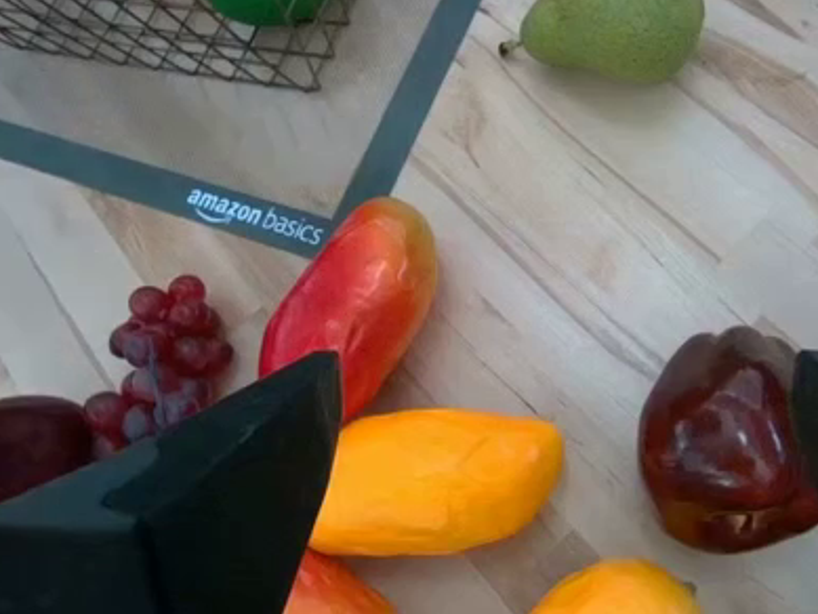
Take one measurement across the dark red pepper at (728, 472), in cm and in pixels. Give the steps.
True size ~ 8.0 cm
Opposite edges: (703, 336), (742, 549)
Size in pixels = sqrt((742 - 703)**2 + (549 - 336)**2) = 217 px
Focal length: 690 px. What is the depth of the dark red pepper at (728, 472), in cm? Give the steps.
Distance = focal length * true size / size in pixels = 690 * 8.0 / 217 = 25.4 cm
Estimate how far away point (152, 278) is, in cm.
38.5
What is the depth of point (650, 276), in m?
0.34
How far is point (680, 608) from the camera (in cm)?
25.4
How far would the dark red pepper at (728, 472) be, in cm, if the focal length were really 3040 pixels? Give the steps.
Distance = focal length * true size / size in pixels = 3040 * 8.0 / 217 = 112.1 cm
